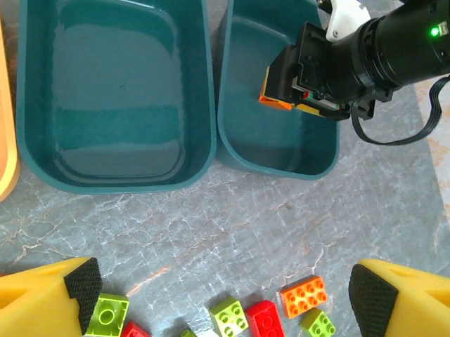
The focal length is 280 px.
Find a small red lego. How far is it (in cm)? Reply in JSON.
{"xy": [264, 323], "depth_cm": 31.1}
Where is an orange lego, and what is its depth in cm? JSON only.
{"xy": [304, 296], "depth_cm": 34.6}
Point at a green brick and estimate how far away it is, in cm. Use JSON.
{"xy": [111, 307], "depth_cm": 25.5}
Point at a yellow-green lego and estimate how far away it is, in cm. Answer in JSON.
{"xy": [227, 315], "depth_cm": 29.4}
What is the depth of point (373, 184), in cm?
45.1
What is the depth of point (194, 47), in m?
0.313
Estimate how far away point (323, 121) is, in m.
0.365
